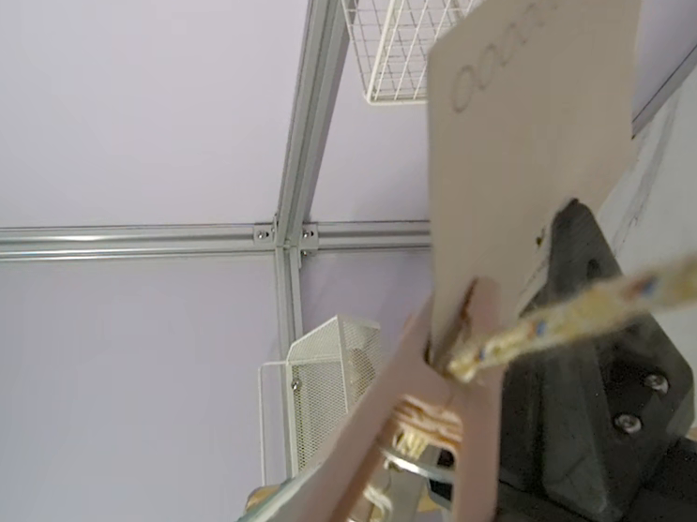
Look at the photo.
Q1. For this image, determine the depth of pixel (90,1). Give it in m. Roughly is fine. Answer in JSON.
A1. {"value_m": 0.50}

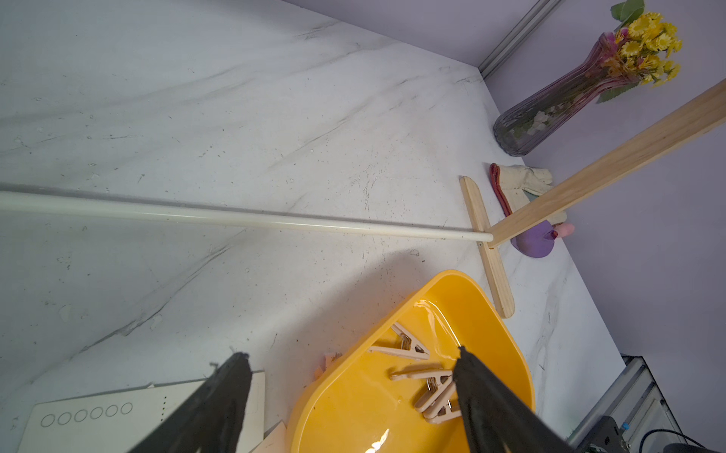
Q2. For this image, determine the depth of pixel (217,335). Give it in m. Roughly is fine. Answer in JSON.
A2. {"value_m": 0.22}

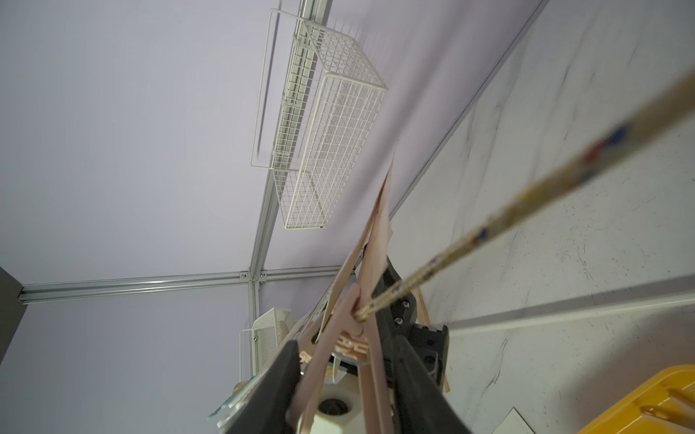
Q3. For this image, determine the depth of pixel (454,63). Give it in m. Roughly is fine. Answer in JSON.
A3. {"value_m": 0.47}

